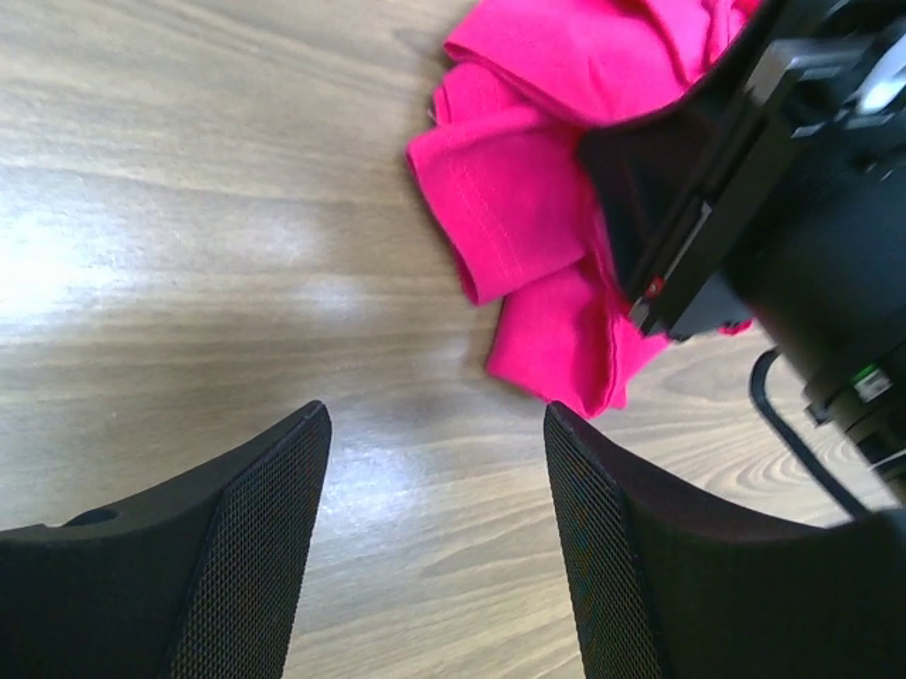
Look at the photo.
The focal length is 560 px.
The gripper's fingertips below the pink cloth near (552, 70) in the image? Yes.
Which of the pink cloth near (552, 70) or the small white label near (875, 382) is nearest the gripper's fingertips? The small white label.
